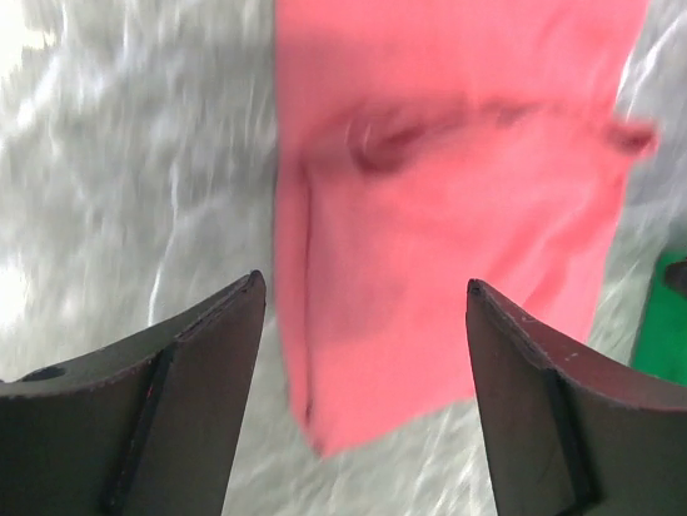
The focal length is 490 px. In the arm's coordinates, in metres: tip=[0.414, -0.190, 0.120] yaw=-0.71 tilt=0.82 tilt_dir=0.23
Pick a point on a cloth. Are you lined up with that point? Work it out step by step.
Cloth: at (423, 35)
Where the gripper would land, going straight down: (255, 218)
Error right in the image ≈ 0.090 m
Error up in the image ≈ 0.089 m
Image right, in the arm's axes = (cos(yaw), sin(yaw)) = (cos(-0.71), sin(-0.71)) = (0.758, -0.652)
Image up, in the arm's axes = (-sin(yaw), cos(yaw)) = (0.652, 0.758)
Move = error right × image right + error up × image up = 0.090 × (0.758, -0.652) + 0.089 × (0.652, 0.758) = (0.126, 0.009) m
New position = tip + move = (0.414, -0.190) + (0.126, 0.009) = (0.540, -0.181) m
Distance to move = √(0.126² + 0.009²) = 0.126 m
Lined up (within 0.02 m)? 0.126 ≥ 0.02, so no
